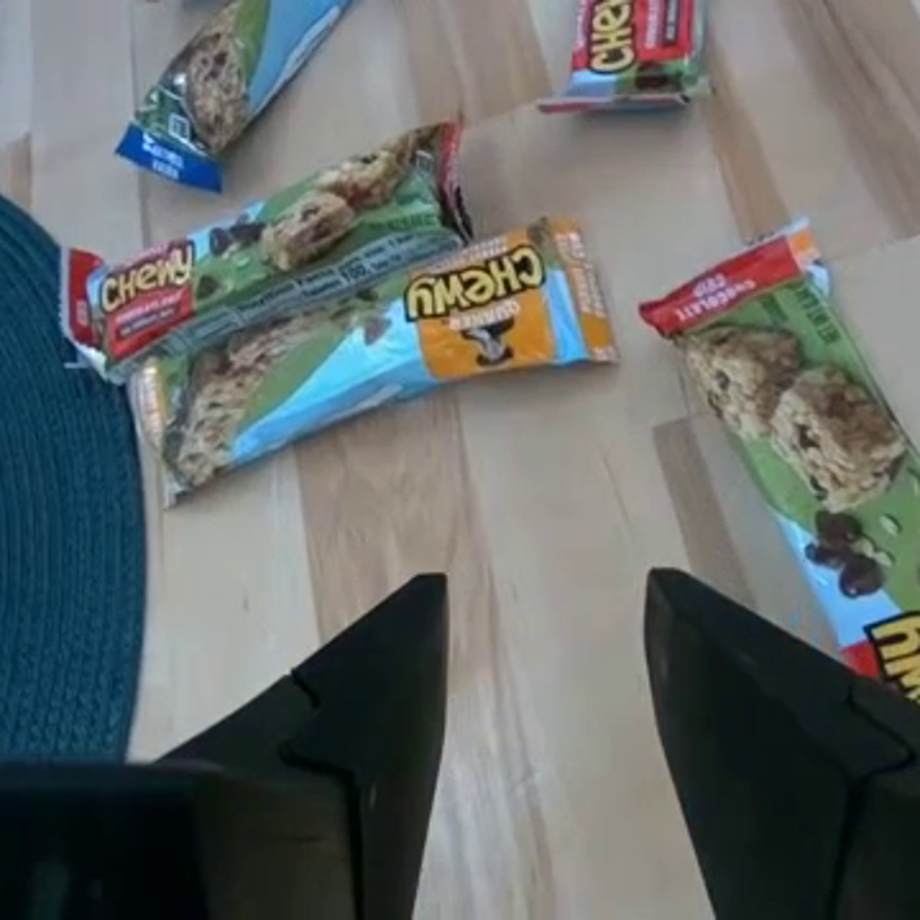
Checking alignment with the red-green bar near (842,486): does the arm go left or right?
Right.

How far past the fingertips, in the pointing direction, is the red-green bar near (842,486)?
2 inches.

